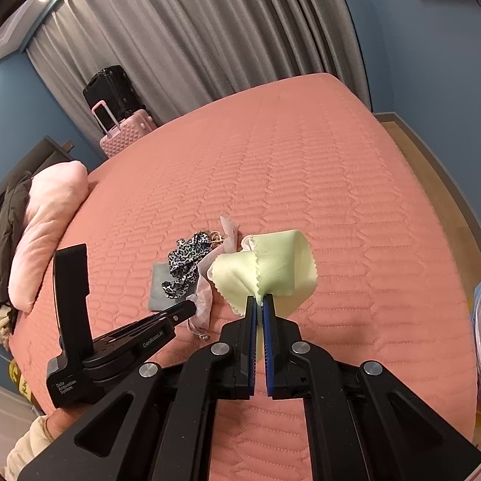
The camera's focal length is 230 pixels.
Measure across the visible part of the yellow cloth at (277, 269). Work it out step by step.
True size ≈ 6.1 cm
Opposite edges: (228, 303), (310, 247)
Size in pixels = √((310 − 228)² + (303 − 247)²) = 99 px
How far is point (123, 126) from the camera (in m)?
1.267
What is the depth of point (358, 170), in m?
0.321
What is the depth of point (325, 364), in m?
0.071
